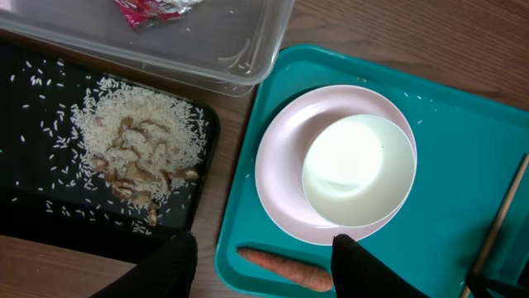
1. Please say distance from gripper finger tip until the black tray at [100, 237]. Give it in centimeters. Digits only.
29.8
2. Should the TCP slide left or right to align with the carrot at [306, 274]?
right
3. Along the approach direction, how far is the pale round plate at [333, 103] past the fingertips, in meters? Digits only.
0.215
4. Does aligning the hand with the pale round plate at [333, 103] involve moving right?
yes
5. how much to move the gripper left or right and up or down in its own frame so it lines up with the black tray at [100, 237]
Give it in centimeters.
left: 19.3, down: 15.7
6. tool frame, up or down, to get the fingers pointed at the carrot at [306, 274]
down
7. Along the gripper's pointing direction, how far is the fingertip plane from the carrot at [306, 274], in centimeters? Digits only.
15.5
